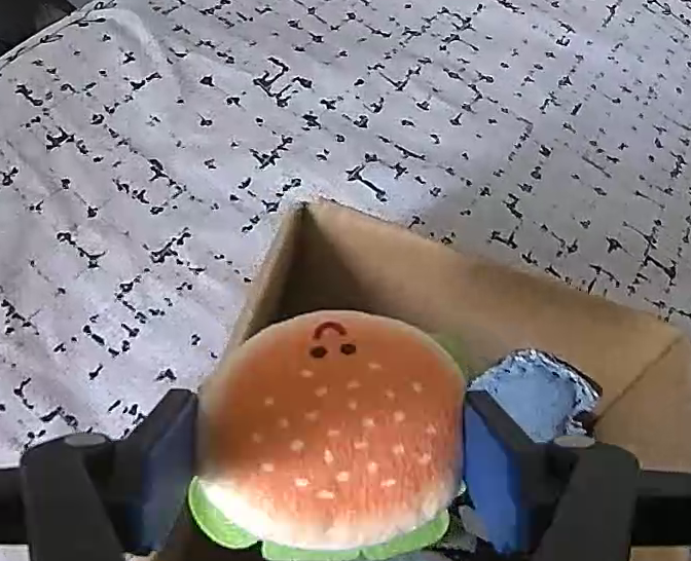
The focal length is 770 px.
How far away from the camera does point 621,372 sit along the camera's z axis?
0.933ft

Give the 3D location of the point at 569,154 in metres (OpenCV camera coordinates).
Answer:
(0.139, -0.077, 0.459)

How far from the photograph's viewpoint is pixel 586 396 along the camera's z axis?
11.31 inches

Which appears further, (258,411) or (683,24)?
(683,24)

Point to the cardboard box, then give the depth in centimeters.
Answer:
(595, 330), 26.9 centimeters

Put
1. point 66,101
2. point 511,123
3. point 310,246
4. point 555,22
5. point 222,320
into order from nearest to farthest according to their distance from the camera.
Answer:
point 310,246 → point 222,320 → point 66,101 → point 511,123 → point 555,22

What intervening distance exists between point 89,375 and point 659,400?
0.736 ft

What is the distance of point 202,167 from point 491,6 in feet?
0.90

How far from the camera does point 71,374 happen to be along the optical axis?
29.9cm

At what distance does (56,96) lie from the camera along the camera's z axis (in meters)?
0.37

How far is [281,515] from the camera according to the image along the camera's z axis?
129 mm

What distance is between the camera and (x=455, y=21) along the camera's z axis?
1.677 ft

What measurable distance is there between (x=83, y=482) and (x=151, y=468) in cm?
1.8

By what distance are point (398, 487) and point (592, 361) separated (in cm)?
17.3

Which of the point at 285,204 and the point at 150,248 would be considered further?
the point at 285,204

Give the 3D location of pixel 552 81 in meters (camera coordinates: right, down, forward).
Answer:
(0.143, -0.135, 0.499)

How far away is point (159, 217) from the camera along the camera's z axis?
355mm

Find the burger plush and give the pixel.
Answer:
[333,426]

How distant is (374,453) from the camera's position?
13.1 centimetres
